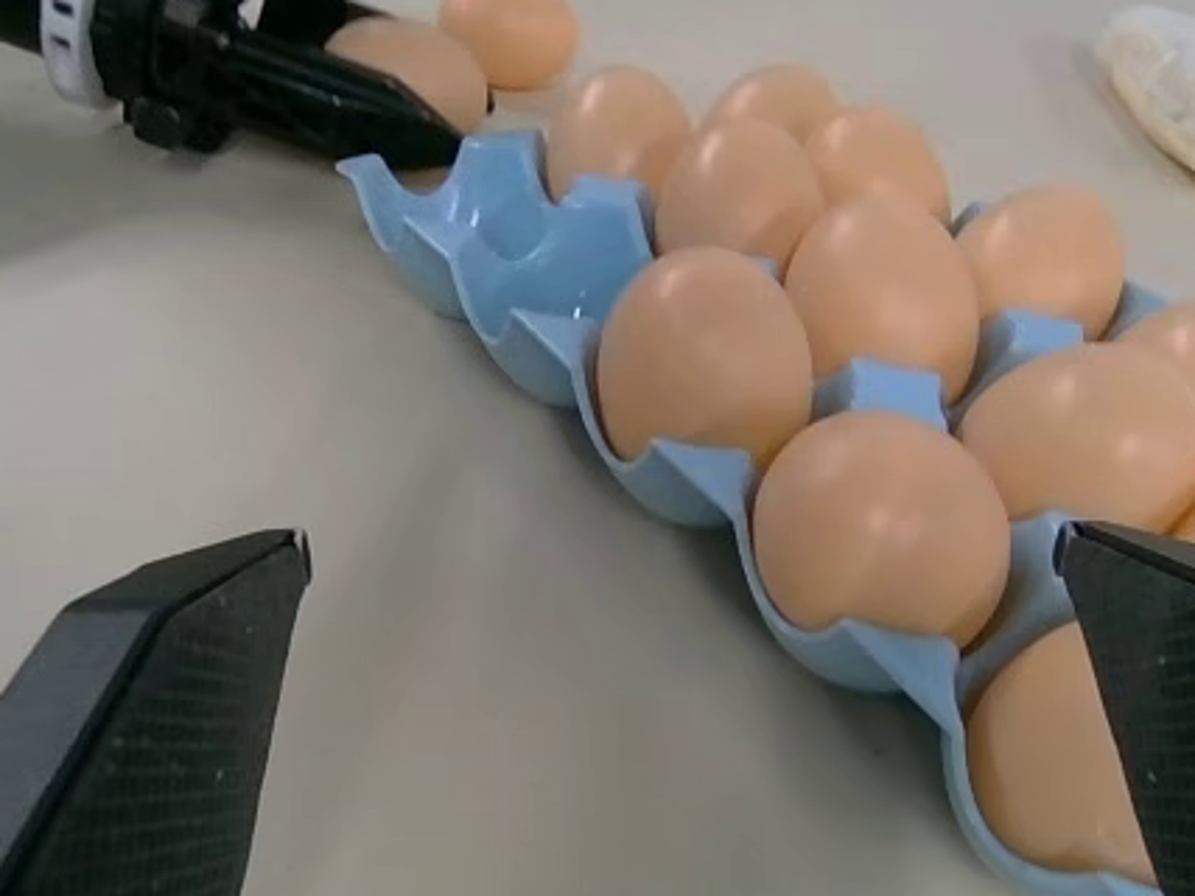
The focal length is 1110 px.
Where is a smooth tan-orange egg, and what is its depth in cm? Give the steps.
Pixel: (701, 362)
Endpoints: (599, 348), (806, 361)
Size in pixels = √((806 − 599)² + (361 − 348)²) = 207 px
Physical size ≈ 3.9 cm
Depth = focal length × physical size ÷ size in pixels = 1110 × 3.9 ÷ 207 = 20.9 cm
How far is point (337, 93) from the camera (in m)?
0.303
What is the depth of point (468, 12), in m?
0.388
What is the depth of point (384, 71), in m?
0.331
